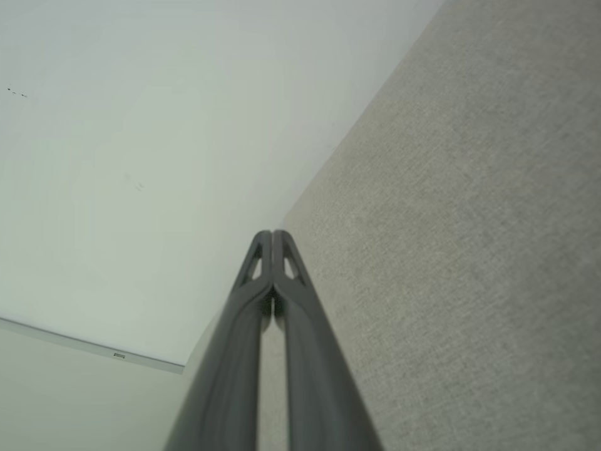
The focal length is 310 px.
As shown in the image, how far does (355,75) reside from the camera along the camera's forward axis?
1.748 ft

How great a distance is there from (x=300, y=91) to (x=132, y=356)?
41.07 inches

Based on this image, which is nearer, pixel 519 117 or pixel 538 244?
pixel 538 244

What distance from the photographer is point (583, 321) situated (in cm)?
13.0

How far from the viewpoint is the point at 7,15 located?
1.401 ft

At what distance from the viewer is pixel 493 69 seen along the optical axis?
0.221 m

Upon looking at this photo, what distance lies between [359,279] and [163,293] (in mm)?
741

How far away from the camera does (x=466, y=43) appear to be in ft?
0.852

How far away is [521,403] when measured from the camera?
137 mm

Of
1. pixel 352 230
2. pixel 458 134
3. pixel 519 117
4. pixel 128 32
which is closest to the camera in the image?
pixel 519 117

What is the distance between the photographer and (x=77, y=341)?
977mm

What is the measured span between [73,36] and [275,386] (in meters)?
0.606

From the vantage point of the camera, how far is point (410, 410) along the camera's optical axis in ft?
0.579

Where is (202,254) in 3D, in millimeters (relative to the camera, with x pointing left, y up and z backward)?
(248, -73, -754)

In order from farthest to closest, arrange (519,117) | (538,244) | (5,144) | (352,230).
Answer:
(5,144), (352,230), (519,117), (538,244)

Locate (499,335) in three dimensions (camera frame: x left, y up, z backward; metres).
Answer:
(-0.095, -0.052, -0.154)

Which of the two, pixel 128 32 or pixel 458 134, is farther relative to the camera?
pixel 128 32

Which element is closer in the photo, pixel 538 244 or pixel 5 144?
pixel 538 244

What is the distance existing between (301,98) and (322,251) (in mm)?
340

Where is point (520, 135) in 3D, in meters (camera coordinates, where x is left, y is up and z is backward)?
(-0.125, 0.052, -0.184)

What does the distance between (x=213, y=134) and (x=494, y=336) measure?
54.2 centimetres

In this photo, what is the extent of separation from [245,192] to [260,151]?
0.100 m

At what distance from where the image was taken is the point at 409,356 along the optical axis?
0.189m
